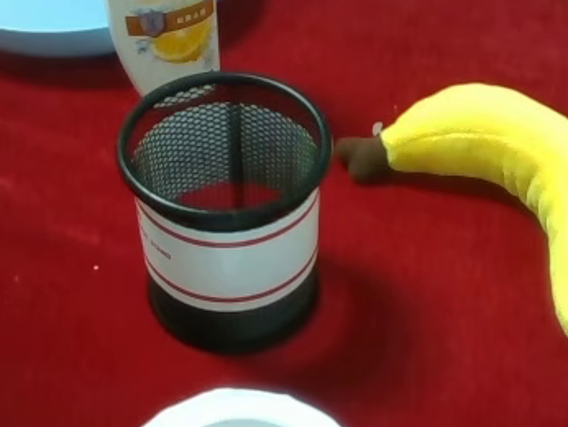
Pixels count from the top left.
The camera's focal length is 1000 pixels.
[request] The surface at (215,375) is how far from the camera?
[reply] It's roughly 44.3 cm from the lens.
[request] How far off is the surface at (143,201) from whoever took this picture?
[reply] 39.2 cm from the camera.
[request] What distance is the surface at (314,99) from the camera at?
[reply] 57.0 cm, roughly.
[request] nearer the camera? the surface at (114,309) or the surface at (388,94)
[reply] Closer: the surface at (114,309)
[request] Which would the camera see as farther away: the surface at (291,401) or the surface at (94,94)?
[reply] The surface at (94,94), by depth.
[request] How distant is the surface at (388,94) from the surface at (143,201)?
[reply] About 22.3 cm, straight-line.
[request] In the actual world, the surface at (94,94) is how far from the surface at (291,401)?
[reply] Just about 25.2 cm.
